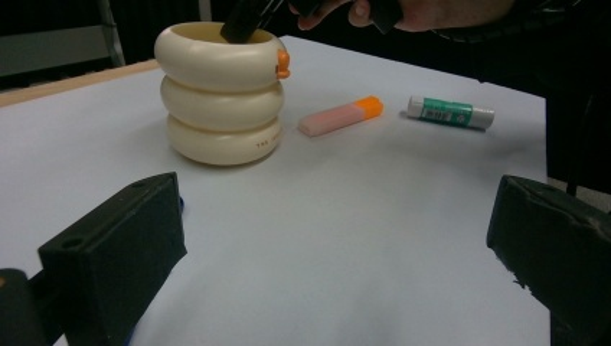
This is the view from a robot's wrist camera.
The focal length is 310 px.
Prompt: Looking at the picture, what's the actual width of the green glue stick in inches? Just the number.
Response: 1.1

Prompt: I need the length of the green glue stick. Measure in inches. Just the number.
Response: 3.8

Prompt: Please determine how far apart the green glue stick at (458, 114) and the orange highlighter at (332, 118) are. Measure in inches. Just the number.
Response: 6.2

